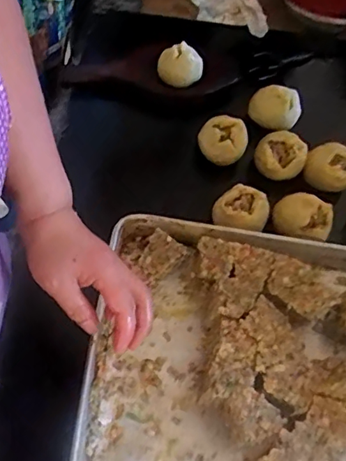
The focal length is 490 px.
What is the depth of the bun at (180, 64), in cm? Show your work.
Endpoints: (182, 40), (182, 88)
Actual size ~ 8.0 cm
Size in the image = 88 - 40 = 48 px
Depth = focal length * actual size / size in the image = 490 * 8.0 / 48 = 81.7 cm
